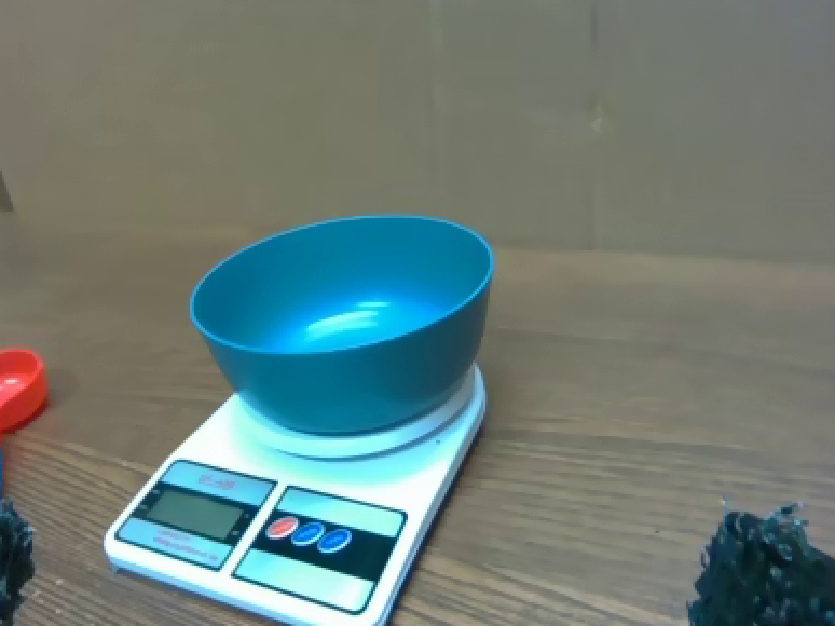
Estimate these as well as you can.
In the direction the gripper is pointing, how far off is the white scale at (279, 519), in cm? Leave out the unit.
19.2
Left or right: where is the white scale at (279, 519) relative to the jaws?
left
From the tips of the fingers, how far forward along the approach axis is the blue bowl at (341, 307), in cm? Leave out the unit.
34.9
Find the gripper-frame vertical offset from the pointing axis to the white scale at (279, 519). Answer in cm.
down by 17.2
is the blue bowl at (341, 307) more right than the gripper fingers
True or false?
False
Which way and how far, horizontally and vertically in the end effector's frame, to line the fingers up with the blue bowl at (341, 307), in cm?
left by 2.2, down by 13.3
